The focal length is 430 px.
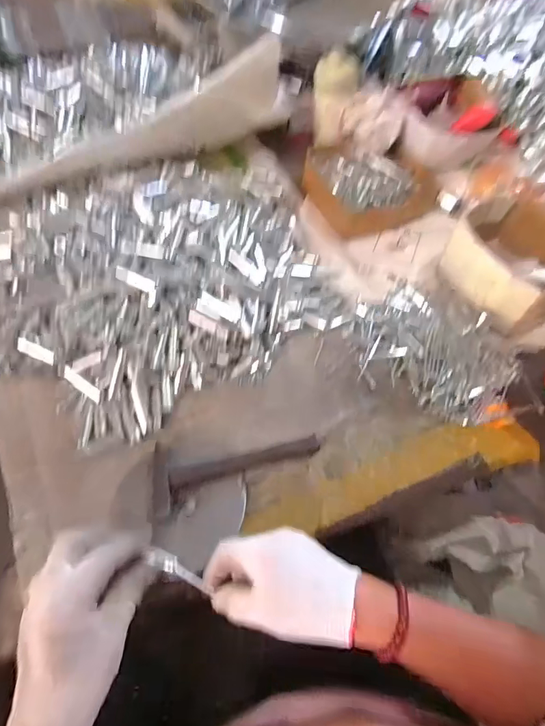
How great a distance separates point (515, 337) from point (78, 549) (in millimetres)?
560

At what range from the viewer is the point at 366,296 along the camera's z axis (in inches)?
23.11

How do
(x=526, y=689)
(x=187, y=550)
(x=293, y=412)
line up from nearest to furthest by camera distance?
1. (x=526, y=689)
2. (x=187, y=550)
3. (x=293, y=412)

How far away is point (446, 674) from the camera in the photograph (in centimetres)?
35.8

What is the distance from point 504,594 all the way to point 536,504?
0.156 meters

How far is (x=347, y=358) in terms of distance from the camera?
0.537 meters

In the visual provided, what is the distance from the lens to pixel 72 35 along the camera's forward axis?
100.6 centimetres

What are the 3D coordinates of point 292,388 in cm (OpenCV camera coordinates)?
(2.5, 3.0, 51.7)

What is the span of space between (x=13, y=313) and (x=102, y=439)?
7.27 inches

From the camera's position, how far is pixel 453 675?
355mm

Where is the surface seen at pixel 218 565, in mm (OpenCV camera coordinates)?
(-46, 174, 373)

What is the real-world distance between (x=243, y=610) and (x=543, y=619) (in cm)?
56.9

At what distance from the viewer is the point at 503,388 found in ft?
1.664

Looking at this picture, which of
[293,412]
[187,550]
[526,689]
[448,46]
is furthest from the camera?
[448,46]

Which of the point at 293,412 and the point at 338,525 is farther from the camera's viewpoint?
the point at 293,412

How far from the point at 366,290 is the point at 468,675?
44.0 centimetres

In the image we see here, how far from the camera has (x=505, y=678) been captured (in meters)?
0.332

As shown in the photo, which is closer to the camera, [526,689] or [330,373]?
[526,689]

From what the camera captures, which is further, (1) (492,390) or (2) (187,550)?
(1) (492,390)

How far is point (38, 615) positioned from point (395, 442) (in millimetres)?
357

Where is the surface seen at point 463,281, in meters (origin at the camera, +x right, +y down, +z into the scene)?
(0.268, -0.116, 0.582)

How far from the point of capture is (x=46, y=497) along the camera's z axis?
0.443 metres

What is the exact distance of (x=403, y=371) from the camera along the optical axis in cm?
52.6
